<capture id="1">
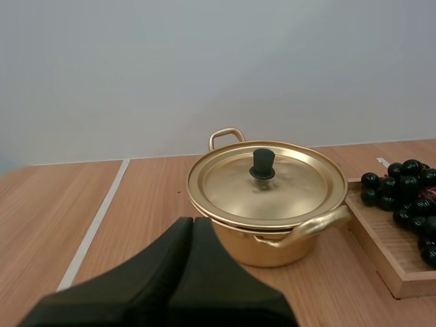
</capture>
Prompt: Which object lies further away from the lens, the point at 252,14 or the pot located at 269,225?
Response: The point at 252,14.

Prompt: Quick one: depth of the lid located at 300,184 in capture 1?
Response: Approx. 27.2 centimetres.

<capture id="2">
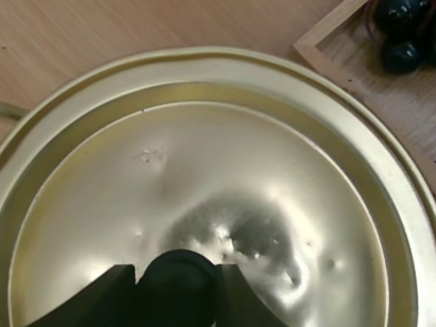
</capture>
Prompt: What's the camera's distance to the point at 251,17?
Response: Approx. 23.4 centimetres.

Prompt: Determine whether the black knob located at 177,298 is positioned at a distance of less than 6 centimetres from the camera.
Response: Nope.

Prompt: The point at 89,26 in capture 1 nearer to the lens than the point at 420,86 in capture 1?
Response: Yep.

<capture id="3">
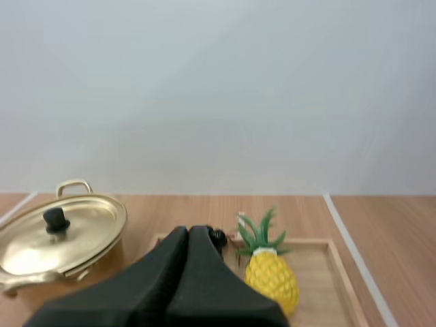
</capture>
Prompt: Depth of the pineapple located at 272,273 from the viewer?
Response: Approx. 27.1 centimetres.

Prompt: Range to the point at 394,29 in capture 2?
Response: Approx. 18.9 centimetres.

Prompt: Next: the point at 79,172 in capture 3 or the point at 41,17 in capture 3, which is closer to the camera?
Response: The point at 41,17 in capture 3.

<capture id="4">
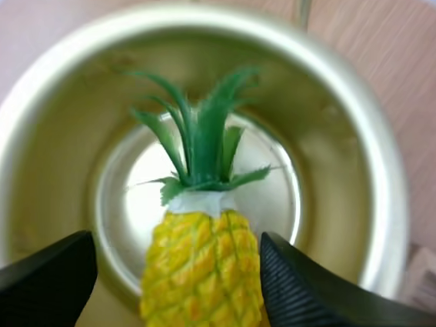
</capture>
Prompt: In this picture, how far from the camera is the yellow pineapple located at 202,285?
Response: Approx. 10.9 centimetres.

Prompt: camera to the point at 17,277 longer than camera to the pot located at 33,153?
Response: Nope.

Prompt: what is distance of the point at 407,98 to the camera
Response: Approx. 16.6 centimetres.

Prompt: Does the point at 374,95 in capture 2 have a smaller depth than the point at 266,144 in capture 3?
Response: Yep.

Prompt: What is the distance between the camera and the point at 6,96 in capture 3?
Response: Approx. 47.1 centimetres.

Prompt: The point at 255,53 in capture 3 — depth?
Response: Approx. 40.5 centimetres.

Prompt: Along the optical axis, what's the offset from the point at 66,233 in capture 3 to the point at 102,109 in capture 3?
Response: Approx. 13.7 centimetres.

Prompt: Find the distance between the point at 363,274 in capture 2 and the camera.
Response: Approx. 14.0 centimetres.

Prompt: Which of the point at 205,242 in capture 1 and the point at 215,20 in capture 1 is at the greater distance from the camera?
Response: The point at 215,20 in capture 1.

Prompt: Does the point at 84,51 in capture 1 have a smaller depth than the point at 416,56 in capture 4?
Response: Nope.

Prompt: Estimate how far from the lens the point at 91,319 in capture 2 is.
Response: Approx. 8.8 centimetres.

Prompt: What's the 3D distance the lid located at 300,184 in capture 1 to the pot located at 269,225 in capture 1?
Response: Approx. 7.4 centimetres.

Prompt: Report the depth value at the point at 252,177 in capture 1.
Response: Approx. 28.1 centimetres.

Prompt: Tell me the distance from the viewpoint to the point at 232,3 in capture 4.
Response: Approx. 17.9 centimetres.

